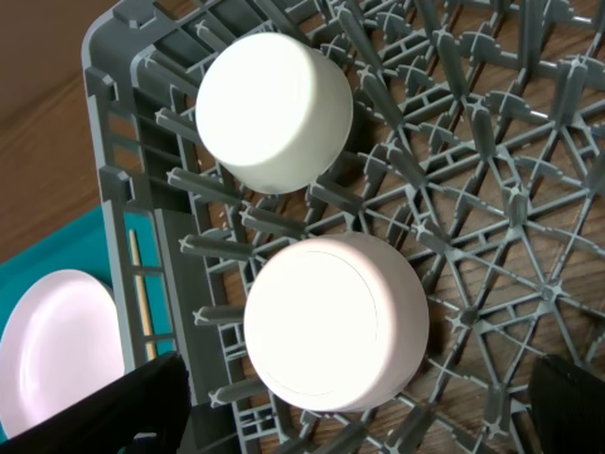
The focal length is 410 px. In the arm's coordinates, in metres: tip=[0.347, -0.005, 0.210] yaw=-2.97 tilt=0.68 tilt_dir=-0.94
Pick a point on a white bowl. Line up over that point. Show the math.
White bowl: at (335, 307)
Where the gripper would land: (456, 322)
Error right in the picture ≈ -0.057 m
Error up in the picture ≈ 0.012 m
Picture right, in the arm's axes = (cos(yaw), sin(yaw)) = (cos(-2.97), sin(-2.97)) = (-0.985, -0.171)
Picture up, in the arm's axes = (-sin(yaw), cos(yaw)) = (0.171, -0.985)
Move = error right · picture right + error up · picture up = -0.057 · (-0.985, -0.171) + 0.012 · (0.171, -0.985) = (0.058, -0.002) m
Target = tip + move = (0.347, -0.005) + (0.058, -0.002) = (0.405, -0.007) m
Distance to move = √(0.058² + (-0.002)²) = 0.058 m
Already lined up (within 0.02 m)? 0.058 ≥ 0.02, so no
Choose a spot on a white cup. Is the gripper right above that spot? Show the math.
White cup: at (275, 93)
Where the gripper would land: (456, 322)
Error right in the picture ≈ -0.103 m
Error up in the picture ≈ 0.148 m
Picture right, in the arm's axes = (cos(yaw), sin(yaw)) = (cos(-2.97), sin(-2.97)) = (-0.985, -0.171)
Picture up, in the arm's axes = (-sin(yaw), cos(yaw)) = (0.171, -0.985)
Move = error right · picture right + error up · picture up = -0.103 · (-0.985, -0.171) + 0.148 · (0.171, -0.985) = (0.127, -0.128) m
Target = tip + move = (0.347, -0.005) + (0.127, -0.128) = (0.474, -0.133) m
Distance to move = √(0.127² + (-0.128)²) = 0.180 m
Lined up (within 0.02 m)? 0.180 ≥ 0.02, so no
